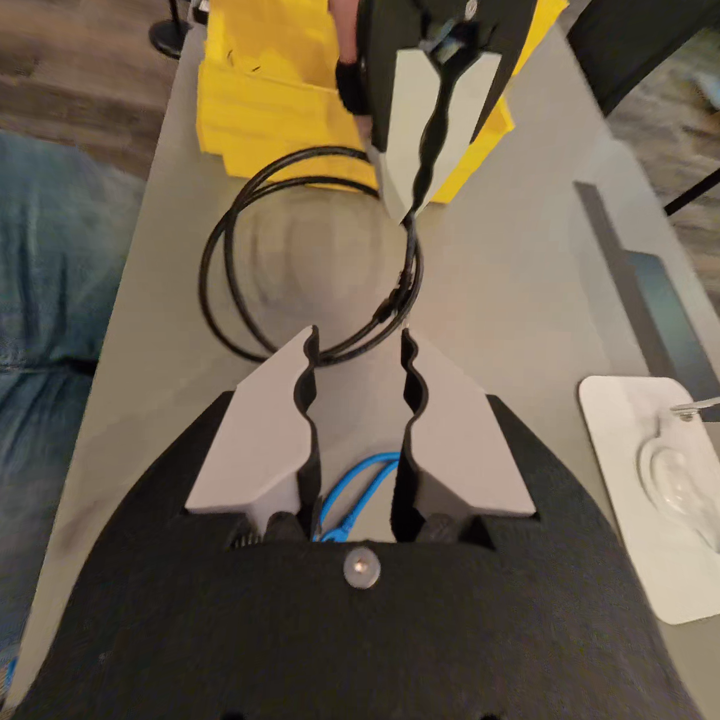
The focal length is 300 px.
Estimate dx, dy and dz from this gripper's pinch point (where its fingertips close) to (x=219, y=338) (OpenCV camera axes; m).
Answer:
(-0.122, -0.004, 0.108)

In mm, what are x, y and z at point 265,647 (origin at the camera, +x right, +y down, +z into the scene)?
(-13, 39, 41)

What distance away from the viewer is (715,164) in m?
2.294

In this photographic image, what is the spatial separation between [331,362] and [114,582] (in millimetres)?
183

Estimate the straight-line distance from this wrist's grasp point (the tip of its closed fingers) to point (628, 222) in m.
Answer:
0.577

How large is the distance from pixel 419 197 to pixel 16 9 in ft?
7.269

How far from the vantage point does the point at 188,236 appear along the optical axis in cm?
28.8

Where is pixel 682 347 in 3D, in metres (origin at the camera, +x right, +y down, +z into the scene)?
(0.432, -0.016, 0.404)

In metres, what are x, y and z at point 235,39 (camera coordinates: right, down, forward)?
(-0.150, -0.384, 0.363)

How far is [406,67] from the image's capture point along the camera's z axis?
0.460 ft

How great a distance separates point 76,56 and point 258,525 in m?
2.060

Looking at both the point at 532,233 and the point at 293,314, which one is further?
the point at 532,233

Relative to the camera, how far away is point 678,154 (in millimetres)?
2203

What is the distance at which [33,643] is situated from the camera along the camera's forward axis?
0.172 metres

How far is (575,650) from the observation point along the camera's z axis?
0.136 feet

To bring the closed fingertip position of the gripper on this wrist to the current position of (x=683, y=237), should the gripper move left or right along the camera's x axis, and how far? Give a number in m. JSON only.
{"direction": "right", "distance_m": 1.948}

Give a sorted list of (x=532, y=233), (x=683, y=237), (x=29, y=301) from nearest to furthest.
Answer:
(x=29, y=301), (x=532, y=233), (x=683, y=237)

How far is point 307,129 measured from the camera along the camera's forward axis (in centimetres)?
28.0

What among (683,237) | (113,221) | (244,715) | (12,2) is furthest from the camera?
(683,237)

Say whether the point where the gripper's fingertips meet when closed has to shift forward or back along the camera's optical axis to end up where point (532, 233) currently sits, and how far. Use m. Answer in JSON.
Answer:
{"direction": "forward", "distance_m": 0.262}

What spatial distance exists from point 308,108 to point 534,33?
0.544 m

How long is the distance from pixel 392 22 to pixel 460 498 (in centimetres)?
18.1

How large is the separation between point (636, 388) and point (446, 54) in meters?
0.389

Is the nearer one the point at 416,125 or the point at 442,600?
the point at 442,600

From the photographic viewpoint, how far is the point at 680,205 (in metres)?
1.335

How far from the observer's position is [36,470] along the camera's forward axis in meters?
0.234

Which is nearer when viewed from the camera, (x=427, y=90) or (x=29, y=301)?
(x=427, y=90)
